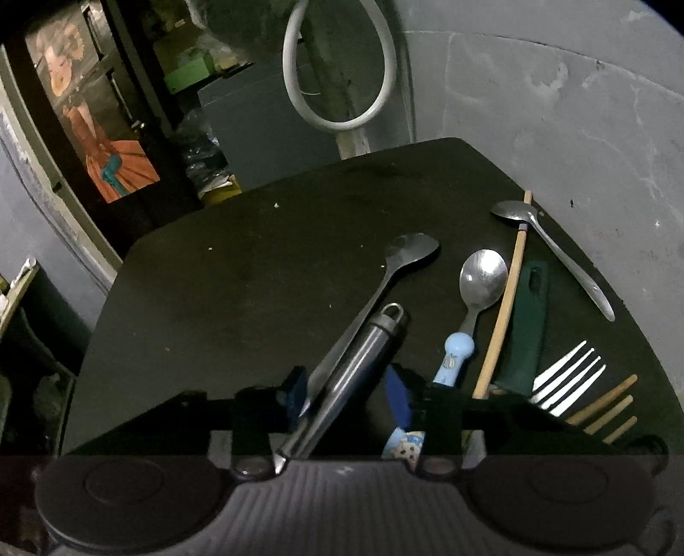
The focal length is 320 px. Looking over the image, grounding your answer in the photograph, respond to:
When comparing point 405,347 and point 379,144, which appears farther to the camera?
point 379,144

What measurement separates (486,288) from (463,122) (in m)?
0.271

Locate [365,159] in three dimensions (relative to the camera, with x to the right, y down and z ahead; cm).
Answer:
(2.2, -17.0, 36.4)

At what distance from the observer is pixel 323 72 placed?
19.82 inches

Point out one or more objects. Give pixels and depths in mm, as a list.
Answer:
- dark spoon (411,250): 231 mm
- green handle (526,325): 168 mm
- black table (257,278): 263 mm
- wooden chopstick (505,308): 174 mm
- blue-handled spoon (483,278): 193 mm
- white fork (569,372): 147 mm

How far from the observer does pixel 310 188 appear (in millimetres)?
344

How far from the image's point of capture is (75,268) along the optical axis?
674 millimetres

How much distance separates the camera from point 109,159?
1.216 m

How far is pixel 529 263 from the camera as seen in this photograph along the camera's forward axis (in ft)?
0.654

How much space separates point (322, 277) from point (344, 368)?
9.0cm

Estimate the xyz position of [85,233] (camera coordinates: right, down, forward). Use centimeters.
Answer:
(-71.7, -17.5, 63.7)

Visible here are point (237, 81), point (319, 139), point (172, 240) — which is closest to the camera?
point (172, 240)

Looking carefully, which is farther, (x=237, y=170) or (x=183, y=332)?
(x=237, y=170)

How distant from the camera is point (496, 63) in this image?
212 mm

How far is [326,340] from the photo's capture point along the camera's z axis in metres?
0.206

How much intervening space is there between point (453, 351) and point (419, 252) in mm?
88

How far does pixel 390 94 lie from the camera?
18.50 inches

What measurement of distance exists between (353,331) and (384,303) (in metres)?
0.031
